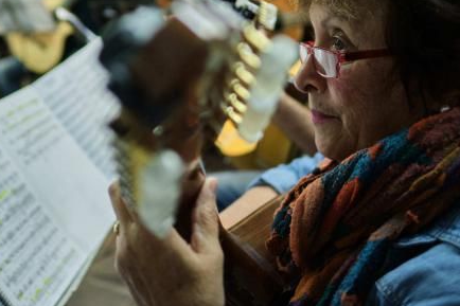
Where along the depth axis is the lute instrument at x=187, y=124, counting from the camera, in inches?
30.7 inches
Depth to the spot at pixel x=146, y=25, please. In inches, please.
29.4 inches
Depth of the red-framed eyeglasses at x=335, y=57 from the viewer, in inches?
38.1 inches
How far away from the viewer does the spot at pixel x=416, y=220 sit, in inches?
34.5 inches
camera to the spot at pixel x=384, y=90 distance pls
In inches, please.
37.9 inches
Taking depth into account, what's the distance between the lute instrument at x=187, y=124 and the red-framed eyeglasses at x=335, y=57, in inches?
11.1 inches
